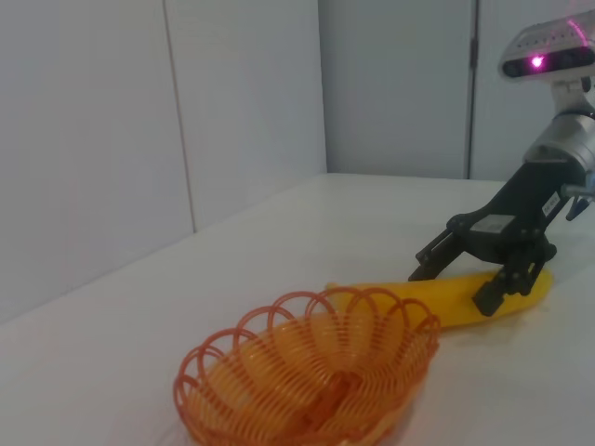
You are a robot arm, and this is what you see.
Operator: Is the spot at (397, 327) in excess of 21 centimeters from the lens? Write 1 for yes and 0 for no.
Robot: 1
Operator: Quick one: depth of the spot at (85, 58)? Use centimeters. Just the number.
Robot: 56.5
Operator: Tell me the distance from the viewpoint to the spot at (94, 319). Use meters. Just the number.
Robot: 0.514
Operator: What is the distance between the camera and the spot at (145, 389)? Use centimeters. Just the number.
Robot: 39.8
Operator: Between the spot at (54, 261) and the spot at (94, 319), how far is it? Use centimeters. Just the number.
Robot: 8.3
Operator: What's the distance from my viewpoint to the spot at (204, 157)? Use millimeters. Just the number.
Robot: 744
